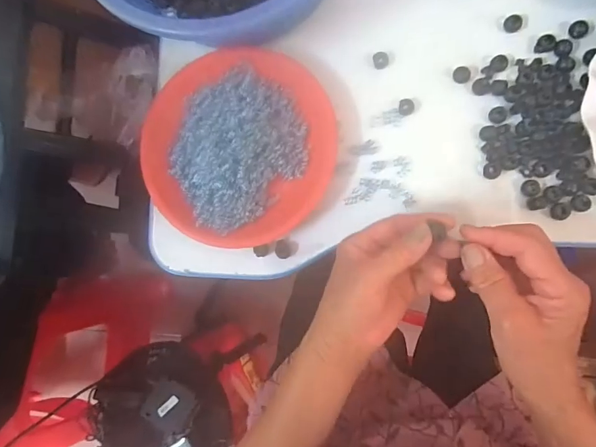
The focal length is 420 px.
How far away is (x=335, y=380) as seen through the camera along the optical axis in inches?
13.71

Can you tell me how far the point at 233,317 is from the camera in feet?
3.38

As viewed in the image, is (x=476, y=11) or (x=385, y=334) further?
(x=476, y=11)

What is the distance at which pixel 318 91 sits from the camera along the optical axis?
0.42m

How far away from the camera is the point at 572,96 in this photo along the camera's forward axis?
373 millimetres

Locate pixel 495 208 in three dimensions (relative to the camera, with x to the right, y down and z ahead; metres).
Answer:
(0.185, -0.014, 0.389)

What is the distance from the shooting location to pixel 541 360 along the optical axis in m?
0.28

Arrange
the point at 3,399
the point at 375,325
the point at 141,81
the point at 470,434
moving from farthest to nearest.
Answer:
the point at 3,399 > the point at 141,81 > the point at 470,434 > the point at 375,325

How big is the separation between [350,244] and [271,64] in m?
0.21

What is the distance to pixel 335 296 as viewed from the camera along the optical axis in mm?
334

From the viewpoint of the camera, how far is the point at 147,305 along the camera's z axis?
3.342 ft

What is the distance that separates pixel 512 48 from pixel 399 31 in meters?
0.11

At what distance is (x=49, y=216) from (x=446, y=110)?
23.56 inches

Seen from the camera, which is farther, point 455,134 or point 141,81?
point 141,81

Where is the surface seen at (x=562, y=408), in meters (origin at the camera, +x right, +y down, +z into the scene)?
(0.185, 0.129, 0.290)

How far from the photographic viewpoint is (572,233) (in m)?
0.37

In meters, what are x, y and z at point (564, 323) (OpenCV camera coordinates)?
(0.177, 0.066, 0.276)

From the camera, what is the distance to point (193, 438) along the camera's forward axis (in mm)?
701

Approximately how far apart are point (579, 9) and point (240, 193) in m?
0.36

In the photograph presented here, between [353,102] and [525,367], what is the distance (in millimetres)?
275

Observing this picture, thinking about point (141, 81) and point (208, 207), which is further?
point (141, 81)

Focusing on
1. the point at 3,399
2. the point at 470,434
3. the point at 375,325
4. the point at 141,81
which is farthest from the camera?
the point at 3,399

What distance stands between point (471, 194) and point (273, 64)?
0.767 ft
